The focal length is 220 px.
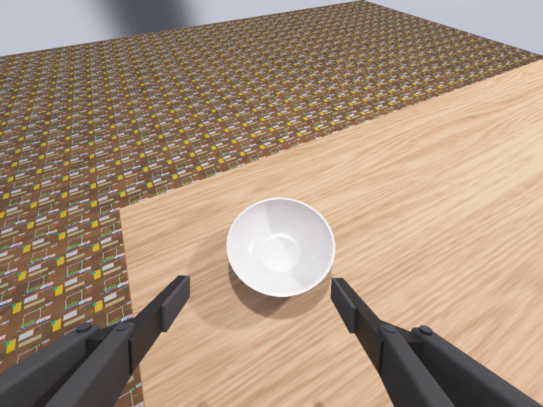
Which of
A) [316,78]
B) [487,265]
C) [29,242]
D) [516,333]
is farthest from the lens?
[316,78]

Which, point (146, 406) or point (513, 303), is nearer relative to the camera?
point (146, 406)

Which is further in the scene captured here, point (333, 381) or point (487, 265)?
point (487, 265)

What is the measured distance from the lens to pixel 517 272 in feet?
1.05

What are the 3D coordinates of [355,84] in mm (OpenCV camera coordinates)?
(909, -1297, 2395)

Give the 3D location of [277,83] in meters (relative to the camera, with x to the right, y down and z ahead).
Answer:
(0.061, -1.319, 2.418)

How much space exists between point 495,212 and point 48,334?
162.8 cm

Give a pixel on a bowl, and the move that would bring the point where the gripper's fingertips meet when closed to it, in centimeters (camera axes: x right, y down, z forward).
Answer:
[281, 247], offset (2.2, 1.4, 20.0)

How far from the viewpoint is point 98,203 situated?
1.44 metres

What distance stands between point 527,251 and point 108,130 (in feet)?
8.25

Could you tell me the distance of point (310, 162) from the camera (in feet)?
1.52

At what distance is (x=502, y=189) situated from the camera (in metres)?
0.42

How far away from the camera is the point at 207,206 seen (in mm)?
397

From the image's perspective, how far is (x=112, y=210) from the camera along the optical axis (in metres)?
1.40

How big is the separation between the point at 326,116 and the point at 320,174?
70.60 inches

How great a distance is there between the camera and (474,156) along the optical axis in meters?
0.47

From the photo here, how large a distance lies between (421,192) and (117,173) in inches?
72.81

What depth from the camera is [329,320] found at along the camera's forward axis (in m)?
0.28
